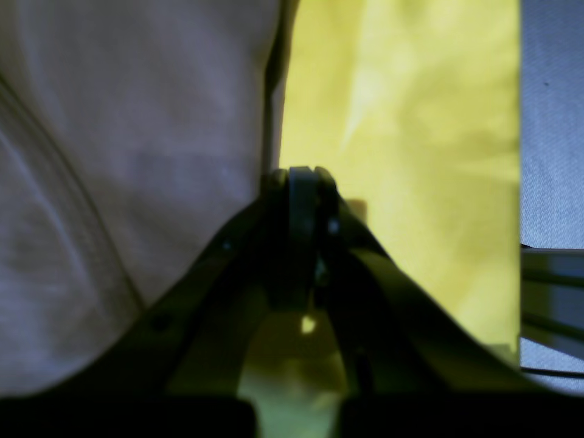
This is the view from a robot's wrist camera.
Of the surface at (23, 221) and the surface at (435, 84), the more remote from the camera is the surface at (435, 84).
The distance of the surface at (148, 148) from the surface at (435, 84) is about 130 millimetres.
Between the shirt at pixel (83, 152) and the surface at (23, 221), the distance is 35 millimetres.
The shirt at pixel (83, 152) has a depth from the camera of 134 millimetres.
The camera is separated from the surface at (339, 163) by 147 millimetres.
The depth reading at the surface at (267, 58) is 146 millimetres.
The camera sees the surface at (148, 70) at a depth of 137 millimetres.
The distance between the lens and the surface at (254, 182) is 137 millimetres.
